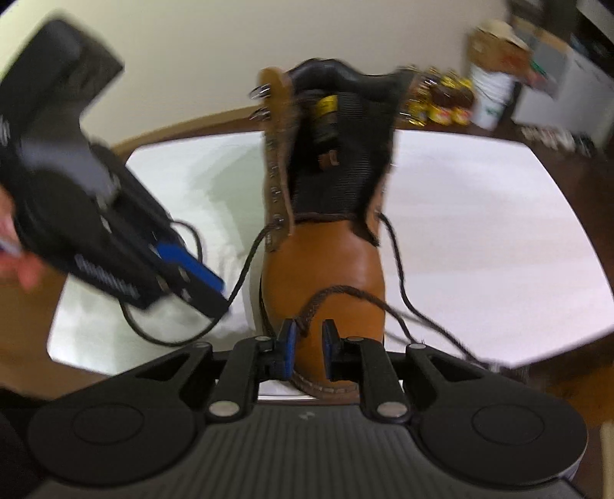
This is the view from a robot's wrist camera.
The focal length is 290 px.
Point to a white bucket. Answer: <491, 96>
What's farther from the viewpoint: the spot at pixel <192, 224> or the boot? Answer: spot at pixel <192, 224>
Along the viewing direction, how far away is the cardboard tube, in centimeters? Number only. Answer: not visible
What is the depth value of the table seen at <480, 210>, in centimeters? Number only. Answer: 34.2
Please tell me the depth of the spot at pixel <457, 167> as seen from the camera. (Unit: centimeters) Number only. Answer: 38.7
